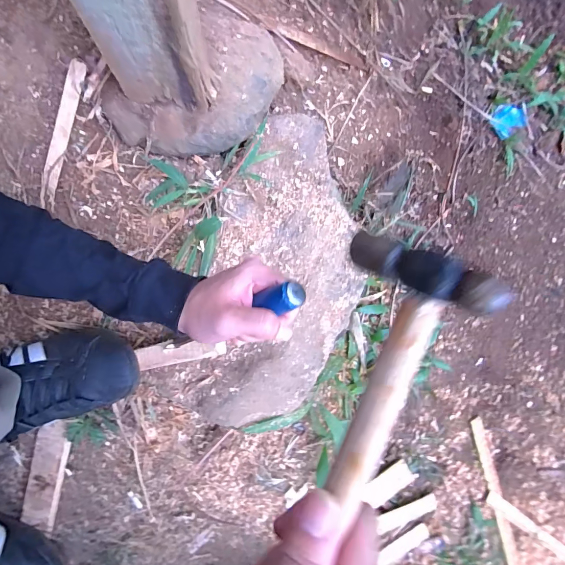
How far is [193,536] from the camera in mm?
571

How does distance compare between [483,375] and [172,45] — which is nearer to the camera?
[172,45]

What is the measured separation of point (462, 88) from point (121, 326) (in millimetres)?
745

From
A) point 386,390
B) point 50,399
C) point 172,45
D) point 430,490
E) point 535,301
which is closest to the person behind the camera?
point 386,390

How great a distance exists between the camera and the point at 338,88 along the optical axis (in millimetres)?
587

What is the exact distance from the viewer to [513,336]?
77.0cm

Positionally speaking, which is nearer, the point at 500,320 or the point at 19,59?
the point at 19,59

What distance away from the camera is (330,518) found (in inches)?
5.45

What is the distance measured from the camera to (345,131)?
587 millimetres

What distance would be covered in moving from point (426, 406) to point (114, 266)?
24.89 inches

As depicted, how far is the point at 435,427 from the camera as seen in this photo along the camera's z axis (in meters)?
0.691

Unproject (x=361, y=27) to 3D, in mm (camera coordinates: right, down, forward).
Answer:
(136, -439, 604)

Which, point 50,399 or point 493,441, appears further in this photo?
point 493,441

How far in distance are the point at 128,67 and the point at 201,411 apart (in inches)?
16.10

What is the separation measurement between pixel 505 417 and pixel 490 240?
0.384 metres

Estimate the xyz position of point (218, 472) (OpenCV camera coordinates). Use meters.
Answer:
(-0.104, 0.308, 0.568)

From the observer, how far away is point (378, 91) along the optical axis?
1.989 feet

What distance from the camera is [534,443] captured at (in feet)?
2.608

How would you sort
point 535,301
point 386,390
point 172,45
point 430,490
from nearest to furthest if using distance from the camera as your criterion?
1. point 386,390
2. point 172,45
3. point 430,490
4. point 535,301

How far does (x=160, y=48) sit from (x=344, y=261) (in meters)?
0.322

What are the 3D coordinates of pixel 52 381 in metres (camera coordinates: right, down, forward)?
(-0.273, 0.118, 0.419)

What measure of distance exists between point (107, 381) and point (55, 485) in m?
0.207

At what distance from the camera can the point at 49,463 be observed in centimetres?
48.8
